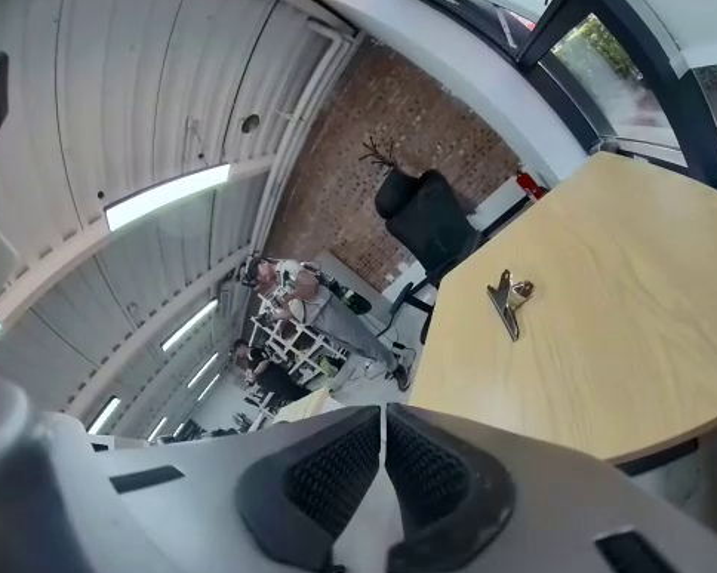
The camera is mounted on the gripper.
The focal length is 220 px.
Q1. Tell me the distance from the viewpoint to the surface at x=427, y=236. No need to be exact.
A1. 4 ft

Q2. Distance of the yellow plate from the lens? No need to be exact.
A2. I can't answer that: there isn't a yellow plate in the photo.

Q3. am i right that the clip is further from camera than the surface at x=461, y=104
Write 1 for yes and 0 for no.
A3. 0

